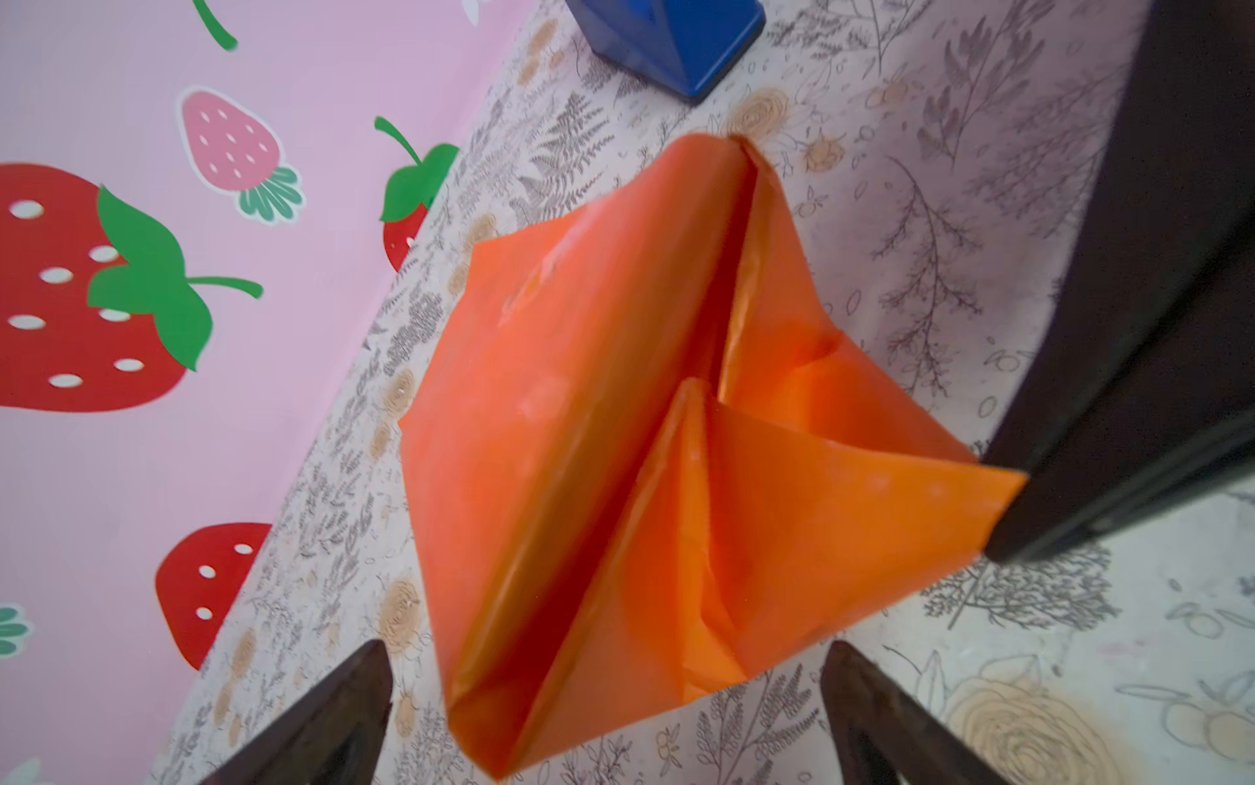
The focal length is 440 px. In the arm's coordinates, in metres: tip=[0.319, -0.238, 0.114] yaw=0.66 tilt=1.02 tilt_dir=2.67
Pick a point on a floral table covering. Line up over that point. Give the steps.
Floral table covering: pixel (925, 116)
Where the gripper would land: (758, 636)
Offset right in the picture ~ 0.102 m
Offset up in the picture ~ 0.197 m
Picture right, in the arm's axes = (cos(yaw), sin(yaw)) = (cos(0.66), sin(0.66)) = (0.790, 0.613)
Picture up, in the arm's axes = (-sin(yaw), cos(yaw)) = (-0.613, 0.790)
Move = offset right * picture right + offset up * picture up = 0.102 * (0.790, 0.613) + 0.197 * (-0.613, 0.790) = (-0.040, 0.218) m
New position = tip + move = (0.319, -0.238) + (-0.040, 0.218) = (0.279, -0.020) m
Distance to move = sqrt((-0.040)**2 + 0.218**2) = 0.222 m
Lined up already (within 0.02 m)? 0.222 >= 0.02, so no
